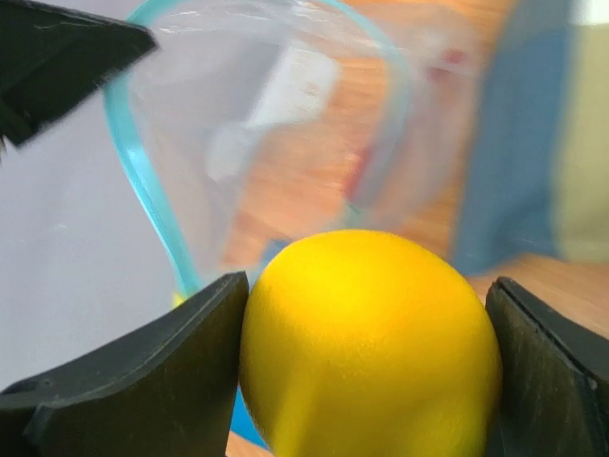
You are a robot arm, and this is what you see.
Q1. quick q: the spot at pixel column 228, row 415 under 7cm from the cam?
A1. no

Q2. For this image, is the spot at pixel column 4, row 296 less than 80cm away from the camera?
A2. yes

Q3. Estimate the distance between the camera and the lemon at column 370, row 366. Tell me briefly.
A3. Approximately 10.6cm.

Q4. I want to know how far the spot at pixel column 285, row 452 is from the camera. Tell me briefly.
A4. I'd say 11.5cm.

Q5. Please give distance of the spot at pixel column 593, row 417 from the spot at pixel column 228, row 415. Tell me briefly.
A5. About 8.9cm.

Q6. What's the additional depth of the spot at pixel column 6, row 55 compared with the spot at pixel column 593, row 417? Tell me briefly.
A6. Approximately 17.6cm.

